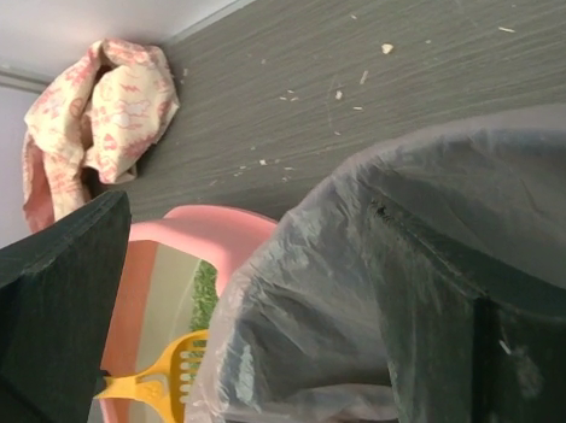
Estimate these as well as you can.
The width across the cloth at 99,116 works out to 194 millimetres.
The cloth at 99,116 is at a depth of 741 millimetres.
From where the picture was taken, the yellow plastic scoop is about 495 millimetres away.
